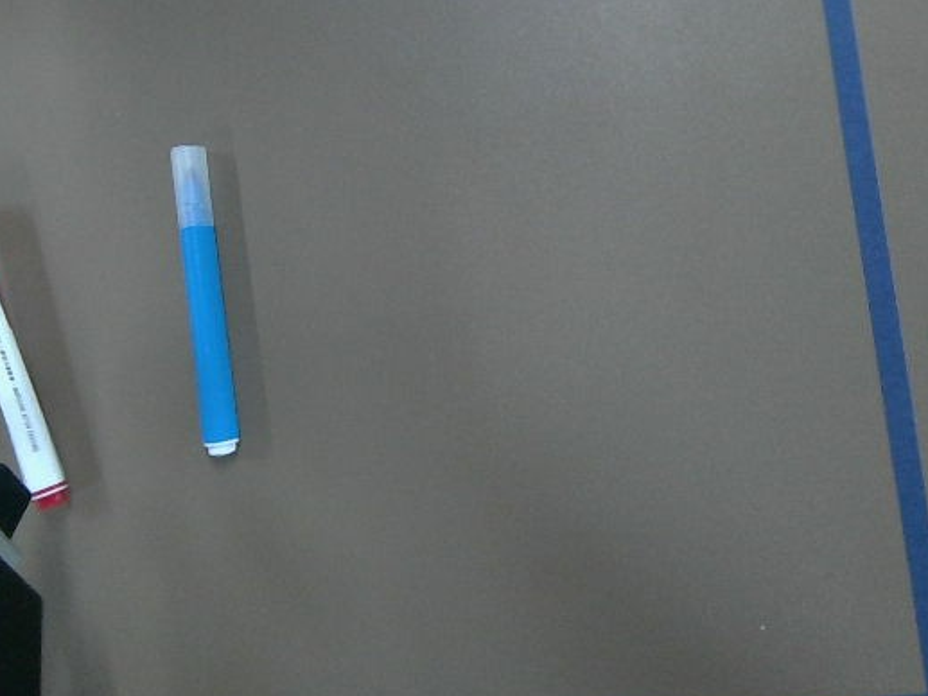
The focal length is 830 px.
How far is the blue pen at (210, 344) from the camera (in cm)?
35.6
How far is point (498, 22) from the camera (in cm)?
34.8
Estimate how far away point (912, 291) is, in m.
0.317
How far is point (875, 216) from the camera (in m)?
0.321
